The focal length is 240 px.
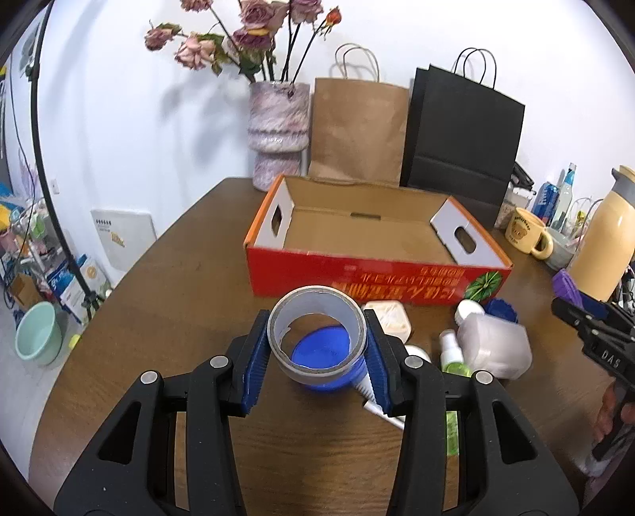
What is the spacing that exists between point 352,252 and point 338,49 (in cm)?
44.2

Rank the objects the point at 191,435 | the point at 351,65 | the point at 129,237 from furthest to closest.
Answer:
1. the point at 129,237
2. the point at 351,65
3. the point at 191,435

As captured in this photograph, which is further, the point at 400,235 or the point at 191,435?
the point at 400,235

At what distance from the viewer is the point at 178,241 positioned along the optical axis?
34.2 centimetres

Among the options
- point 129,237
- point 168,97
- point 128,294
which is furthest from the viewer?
point 129,237

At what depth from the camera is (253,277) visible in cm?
25.0

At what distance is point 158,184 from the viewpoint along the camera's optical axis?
25.04 inches

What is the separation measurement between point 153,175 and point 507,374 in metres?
0.913

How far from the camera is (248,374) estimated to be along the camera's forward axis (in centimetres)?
6.9

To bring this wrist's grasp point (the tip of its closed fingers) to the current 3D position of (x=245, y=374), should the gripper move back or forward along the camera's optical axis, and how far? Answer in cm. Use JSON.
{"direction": "back", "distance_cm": 6.2}

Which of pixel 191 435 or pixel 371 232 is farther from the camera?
pixel 371 232

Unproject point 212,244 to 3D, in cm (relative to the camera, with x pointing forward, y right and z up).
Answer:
(34.2, -15.4, 1.1)

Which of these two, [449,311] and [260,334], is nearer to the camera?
[260,334]

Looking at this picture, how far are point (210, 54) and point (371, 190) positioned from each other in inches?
15.21

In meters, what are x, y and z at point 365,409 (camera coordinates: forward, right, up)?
(0.170, 0.042, -0.132)

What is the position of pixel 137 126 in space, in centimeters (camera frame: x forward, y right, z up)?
(52.1, -54.1, 38.0)

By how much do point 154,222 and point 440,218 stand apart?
861mm

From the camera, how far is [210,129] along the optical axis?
1.753 ft

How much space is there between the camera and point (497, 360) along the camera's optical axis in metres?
0.170

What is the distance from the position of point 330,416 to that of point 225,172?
2.004 ft

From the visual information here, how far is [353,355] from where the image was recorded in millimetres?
97

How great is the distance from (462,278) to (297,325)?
191mm

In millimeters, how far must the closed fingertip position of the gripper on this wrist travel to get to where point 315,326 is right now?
119

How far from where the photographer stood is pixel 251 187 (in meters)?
0.534

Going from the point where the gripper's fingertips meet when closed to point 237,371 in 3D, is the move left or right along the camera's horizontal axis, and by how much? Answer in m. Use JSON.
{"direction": "left", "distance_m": 0.025}

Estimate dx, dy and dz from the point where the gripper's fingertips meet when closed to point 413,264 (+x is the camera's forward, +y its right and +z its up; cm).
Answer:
(9.9, 9.7, 2.3)

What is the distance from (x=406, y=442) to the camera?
4.2cm
